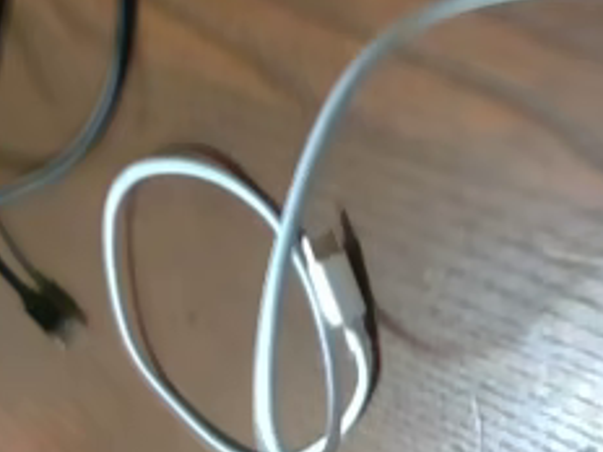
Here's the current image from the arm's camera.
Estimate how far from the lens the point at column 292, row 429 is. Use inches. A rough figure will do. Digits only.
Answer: 9
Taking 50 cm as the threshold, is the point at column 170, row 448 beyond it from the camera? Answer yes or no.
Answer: No.
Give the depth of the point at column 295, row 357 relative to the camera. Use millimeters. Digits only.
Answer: 235
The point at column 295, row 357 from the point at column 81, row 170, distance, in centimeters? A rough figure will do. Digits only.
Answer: 10
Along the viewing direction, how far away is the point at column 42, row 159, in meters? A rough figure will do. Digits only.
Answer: 0.30
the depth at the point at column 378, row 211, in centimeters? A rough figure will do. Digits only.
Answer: 20
